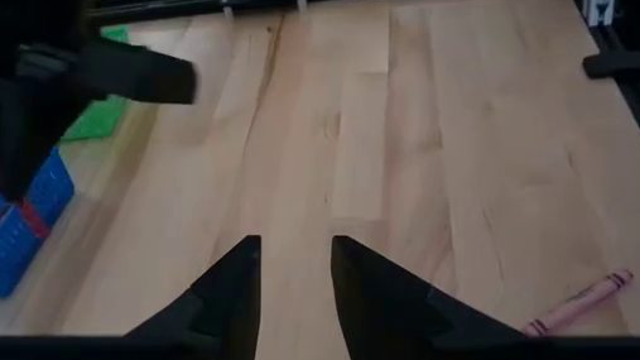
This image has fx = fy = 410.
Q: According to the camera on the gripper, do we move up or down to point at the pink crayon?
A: Down.
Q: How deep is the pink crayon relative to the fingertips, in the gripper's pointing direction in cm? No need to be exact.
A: 13 centimetres.
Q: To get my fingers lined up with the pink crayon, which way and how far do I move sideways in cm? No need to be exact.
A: Right by 22 centimetres.
